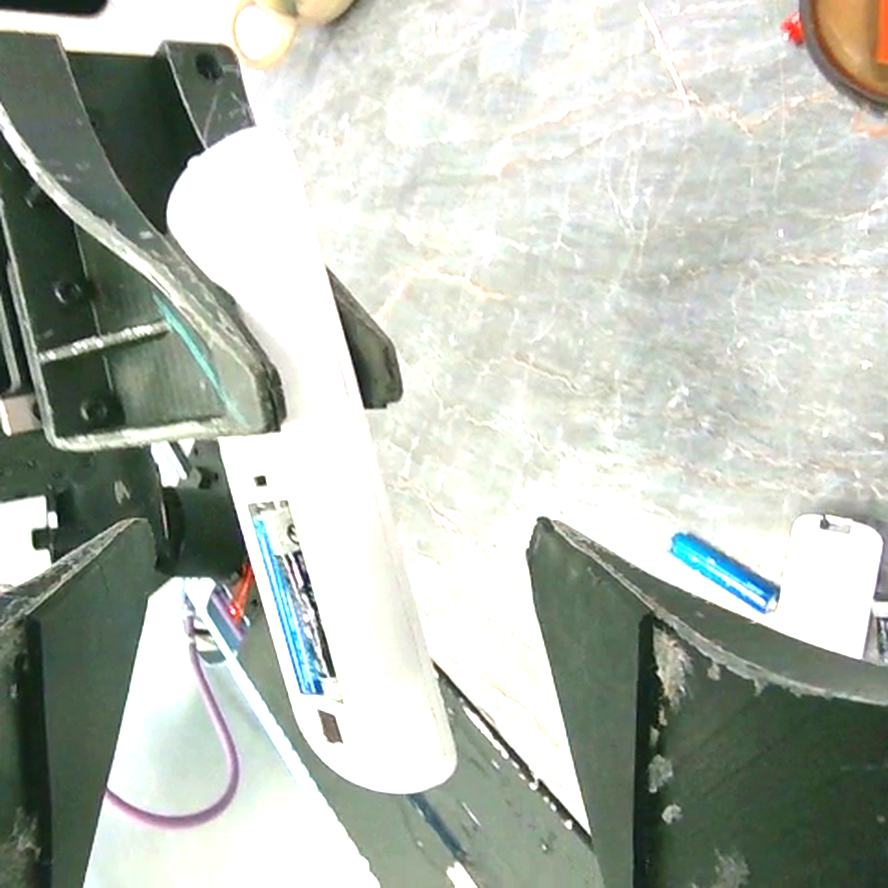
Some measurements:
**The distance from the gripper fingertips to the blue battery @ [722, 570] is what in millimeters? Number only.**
194

